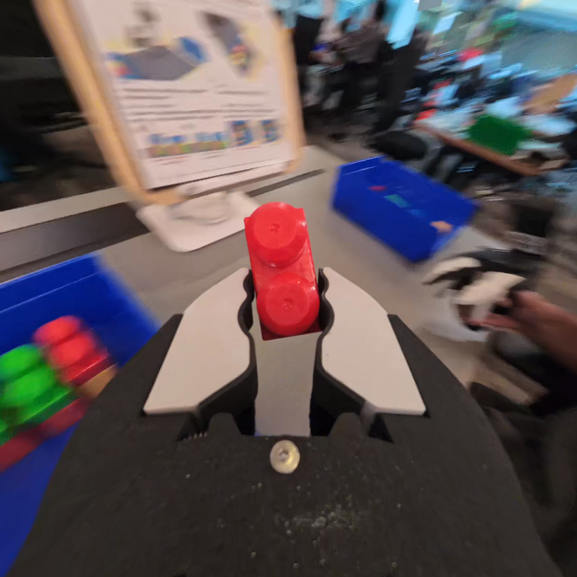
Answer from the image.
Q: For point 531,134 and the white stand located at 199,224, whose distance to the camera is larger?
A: point 531,134
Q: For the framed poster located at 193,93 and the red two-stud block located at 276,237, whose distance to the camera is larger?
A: the framed poster
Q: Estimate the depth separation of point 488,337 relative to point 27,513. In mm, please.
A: roughly 244 millimetres
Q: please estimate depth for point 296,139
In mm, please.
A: roughly 479 millimetres
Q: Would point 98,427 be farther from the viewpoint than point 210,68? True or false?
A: false
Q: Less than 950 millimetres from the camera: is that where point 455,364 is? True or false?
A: true
